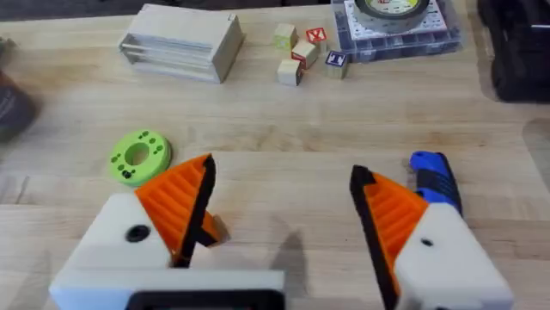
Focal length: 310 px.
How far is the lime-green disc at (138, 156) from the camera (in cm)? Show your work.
Real size ≈ 8.9 cm
Edge pixels: (112, 173), (166, 140)
Size in pixels = √((166 - 112)² + (173 - 140)²) = 63 px
Depth = focal length × real size / size in pixels = 310 × 8.9 / 63 = 43.8 cm
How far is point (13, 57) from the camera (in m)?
0.629
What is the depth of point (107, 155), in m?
0.490
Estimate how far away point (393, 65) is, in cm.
50.8
